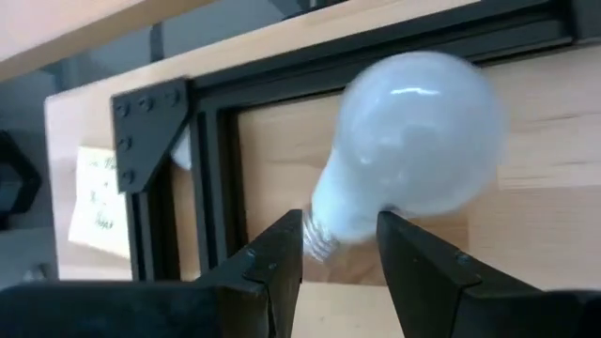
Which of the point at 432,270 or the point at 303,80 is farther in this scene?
the point at 303,80

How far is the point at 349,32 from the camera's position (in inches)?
5.68

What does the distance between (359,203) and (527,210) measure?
6.5 centimetres

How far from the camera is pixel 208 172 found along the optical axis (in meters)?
0.161

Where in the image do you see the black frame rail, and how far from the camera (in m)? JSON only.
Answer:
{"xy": [211, 169], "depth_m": 0.157}

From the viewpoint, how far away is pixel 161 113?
0.539 feet

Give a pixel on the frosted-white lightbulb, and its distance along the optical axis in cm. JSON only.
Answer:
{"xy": [412, 141], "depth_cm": 9.7}

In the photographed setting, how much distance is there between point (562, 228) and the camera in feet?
0.365

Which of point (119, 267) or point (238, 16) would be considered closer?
point (238, 16)

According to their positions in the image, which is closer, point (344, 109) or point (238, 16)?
point (344, 109)

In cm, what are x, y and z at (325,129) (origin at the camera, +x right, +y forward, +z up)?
(1.1, 15.1, 2.1)

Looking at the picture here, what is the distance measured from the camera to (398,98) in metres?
0.096

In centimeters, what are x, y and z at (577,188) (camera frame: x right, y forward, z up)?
(10.0, 10.9, -0.6)

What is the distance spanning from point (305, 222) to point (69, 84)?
0.232 m

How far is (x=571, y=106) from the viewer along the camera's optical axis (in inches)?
4.31

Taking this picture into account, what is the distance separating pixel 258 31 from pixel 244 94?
4.2cm

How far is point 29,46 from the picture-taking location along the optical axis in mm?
198

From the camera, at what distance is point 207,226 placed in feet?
0.526
